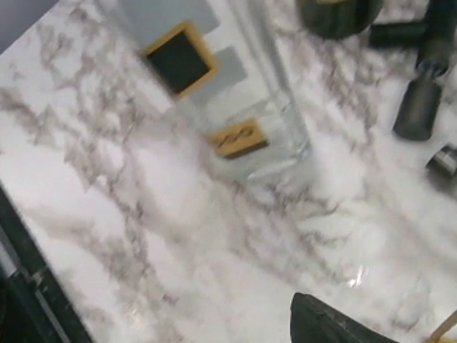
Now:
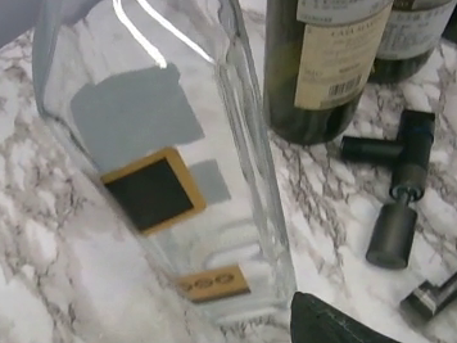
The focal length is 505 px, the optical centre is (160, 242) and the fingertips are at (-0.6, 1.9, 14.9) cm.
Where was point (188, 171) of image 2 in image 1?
[202, 41]
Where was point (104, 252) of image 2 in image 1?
[163, 157]
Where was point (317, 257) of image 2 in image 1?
[350, 139]
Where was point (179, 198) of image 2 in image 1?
[199, 63]
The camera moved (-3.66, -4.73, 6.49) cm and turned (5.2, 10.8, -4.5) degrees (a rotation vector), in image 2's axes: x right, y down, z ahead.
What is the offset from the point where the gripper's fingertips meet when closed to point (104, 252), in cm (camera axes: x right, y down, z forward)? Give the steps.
In image 1: (163, 157)
Lens distortion: small
With the camera's turn undone = (163, 157) rotated by (-5.2, -10.8, 4.5) degrees = (72, 199)
Disparity in y = 199 − 252 = -53 px
Pixels from centre = 199 − 242 = -43 px
Depth = (focal length × move down − pixels from centre × move ahead) / disparity = (505 × (-4.73) − (-43) × 6.49) / (-53) = (-2388.65 − (-279.07)) / (-53) = -2109.58 / (-53) = 39.8 cm
Right of the camera = (x − centre x) × depth / focal length = (104 − 160) × 39.8 / 505 = -4.4 cm
Down from the camera = (y − centre y) × depth / focal length = (252 − 242) × 39.8 / 505 = 0.8 cm
Offset = (right, down, depth) − fingertips = (-4.4, 0.8, 39.8) − (-0.6, 1.9, 14.9) = (-3.8, -1.1, 24.9) cm
Between the fingers? no
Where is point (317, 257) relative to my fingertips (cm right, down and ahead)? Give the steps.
In image 1: (350, 139)
Lens distortion: small
With the camera's turn undone = (350, 139) rotated by (-5.2, -10.8, 4.5) degrees = (251, 201)
Disparity in x = 251 − 317 = -66 px
Pixels from centre = 251 − 160 = 91 px
Depth = (focal length × move right − pixels from centre × move ahead) / disparity = (505 × (-3.66) − 91 × 6.49) / (-66) = (-1848.3 − 590.59) / (-66) = -2438.89 / (-66) = 37.0 cm
Right of the camera = (x − centre x) × depth / focal length = (317 − 160) × 37.0 / 505 = 11.5 cm
Down from the camera = (y − centre y) × depth / focal length = (257 − 242) × 37.0 / 505 = 1.1 cm
Offset = (right, down, depth) − fingertips = (11.5, 1.1, 37.0) − (-0.6, 1.9, 14.9) = (12.1, -0.8, 22.1) cm
Between the fingers? no
